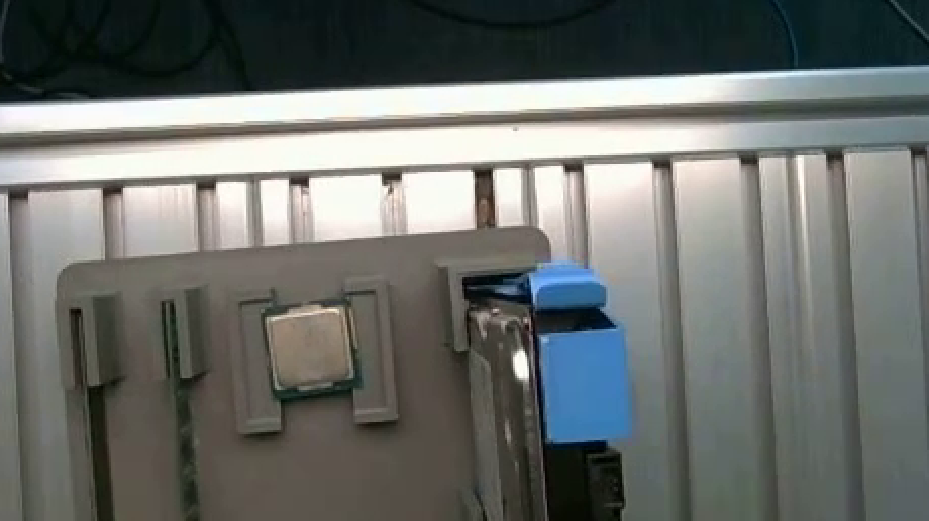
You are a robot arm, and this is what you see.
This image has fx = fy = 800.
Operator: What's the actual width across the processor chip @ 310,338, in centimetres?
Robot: 3
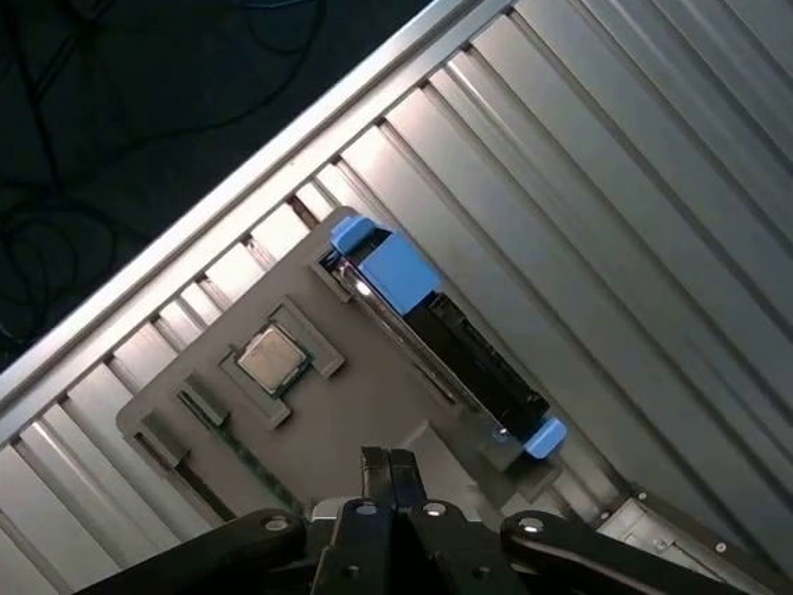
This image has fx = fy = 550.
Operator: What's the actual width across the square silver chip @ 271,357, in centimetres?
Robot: 3
